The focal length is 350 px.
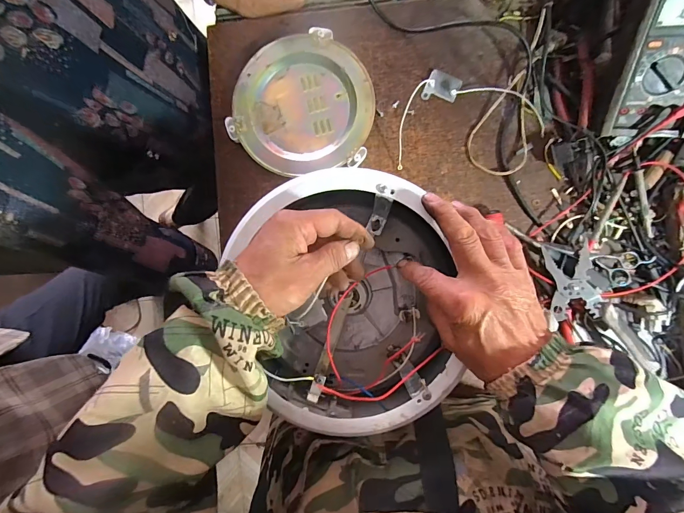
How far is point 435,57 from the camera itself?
1.759 feet

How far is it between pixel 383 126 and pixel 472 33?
0.197 m

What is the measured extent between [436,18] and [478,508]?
62.5 cm

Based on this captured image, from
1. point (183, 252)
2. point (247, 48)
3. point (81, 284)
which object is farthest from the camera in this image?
point (81, 284)

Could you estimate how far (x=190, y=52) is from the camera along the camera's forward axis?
1.708 feet

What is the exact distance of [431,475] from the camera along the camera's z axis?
12.24 inches

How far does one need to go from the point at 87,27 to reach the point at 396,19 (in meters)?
0.406

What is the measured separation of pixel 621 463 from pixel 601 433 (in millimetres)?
19

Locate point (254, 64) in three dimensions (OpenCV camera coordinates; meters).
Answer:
(-0.129, -0.284, 0.515)

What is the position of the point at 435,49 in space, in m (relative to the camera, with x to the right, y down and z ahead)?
(0.143, -0.318, 0.536)

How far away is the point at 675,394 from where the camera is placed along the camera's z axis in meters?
0.250

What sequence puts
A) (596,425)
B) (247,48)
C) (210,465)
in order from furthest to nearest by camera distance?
(247,48) → (210,465) → (596,425)

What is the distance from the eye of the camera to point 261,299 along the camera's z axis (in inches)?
9.76

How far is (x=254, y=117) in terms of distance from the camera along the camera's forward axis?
0.514 meters

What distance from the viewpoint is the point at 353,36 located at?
526 mm

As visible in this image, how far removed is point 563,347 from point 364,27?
0.510 metres

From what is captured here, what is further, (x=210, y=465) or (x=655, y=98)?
(x=655, y=98)

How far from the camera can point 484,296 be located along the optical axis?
0.877 ft

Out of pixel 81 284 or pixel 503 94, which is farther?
pixel 81 284

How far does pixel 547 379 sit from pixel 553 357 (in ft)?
0.059

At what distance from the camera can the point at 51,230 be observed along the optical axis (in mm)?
315

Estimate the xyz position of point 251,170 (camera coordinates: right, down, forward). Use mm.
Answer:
(-135, -128, 520)
